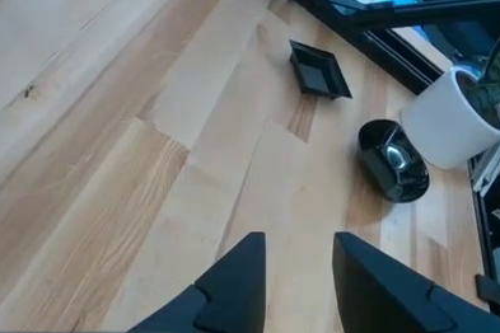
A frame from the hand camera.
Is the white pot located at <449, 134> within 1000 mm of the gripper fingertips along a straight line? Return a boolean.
True
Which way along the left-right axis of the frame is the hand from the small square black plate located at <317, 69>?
left
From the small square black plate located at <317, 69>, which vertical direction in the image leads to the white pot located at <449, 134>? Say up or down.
down
